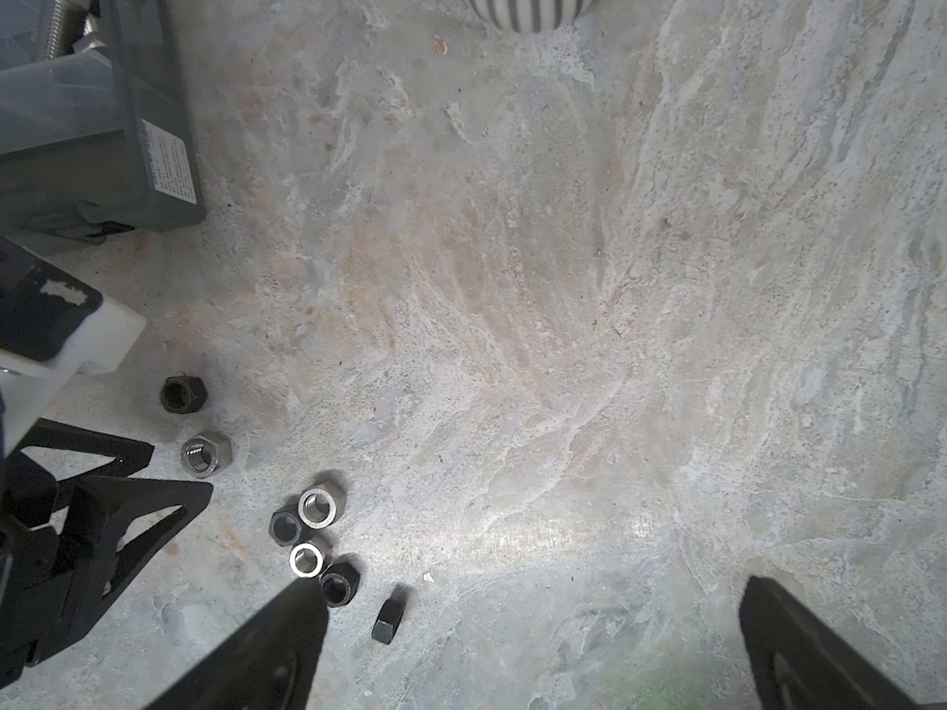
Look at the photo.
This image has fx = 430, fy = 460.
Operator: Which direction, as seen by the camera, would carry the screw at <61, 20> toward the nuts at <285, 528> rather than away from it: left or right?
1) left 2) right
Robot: 2
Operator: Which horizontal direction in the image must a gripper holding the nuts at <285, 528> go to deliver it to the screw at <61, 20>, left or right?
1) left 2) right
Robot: 1
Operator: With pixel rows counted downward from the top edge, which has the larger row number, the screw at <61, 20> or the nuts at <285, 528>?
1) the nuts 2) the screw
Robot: 1
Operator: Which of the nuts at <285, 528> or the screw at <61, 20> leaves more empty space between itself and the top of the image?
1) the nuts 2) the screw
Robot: 1
